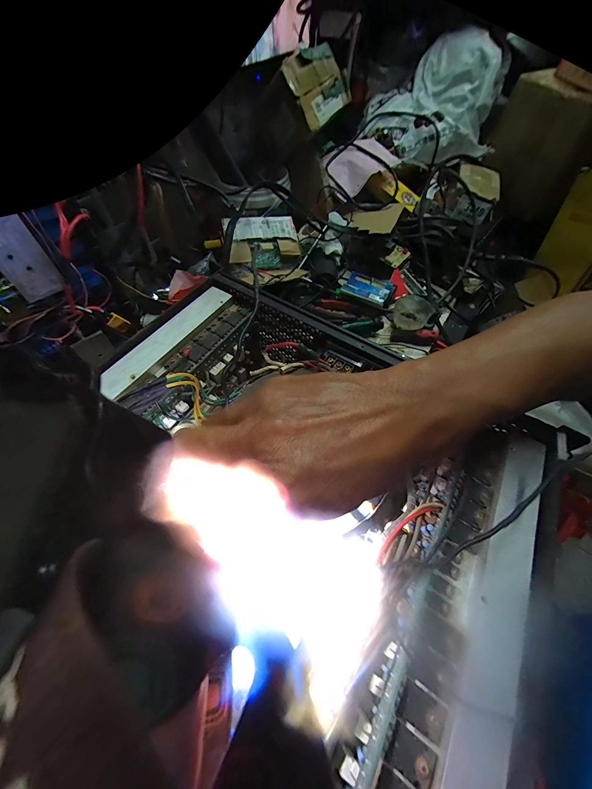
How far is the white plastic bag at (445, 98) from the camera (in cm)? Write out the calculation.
Opposite edges: (370, 101), (495, 100)
Real span ≈ 25.9 cm
Span in pixels = √((495 − 370)² + (101 − 100)²) = 125 px
Focal length ≈ 290 px
Depth = focal length × real span ÷ span in pixels = 290 × 25.9 ÷ 125 = 60.1 cm
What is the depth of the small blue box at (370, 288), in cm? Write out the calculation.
Opposite edges: (342, 284), (392, 298)
Real span ≈ 9.5 cm
Span in pixels = √((392 − 342)² + (298 − 284)²) = 52 px
Depth = focal length × real span ÷ span in pixels = 290 × 9.5 ÷ 52 = 53.0 cm
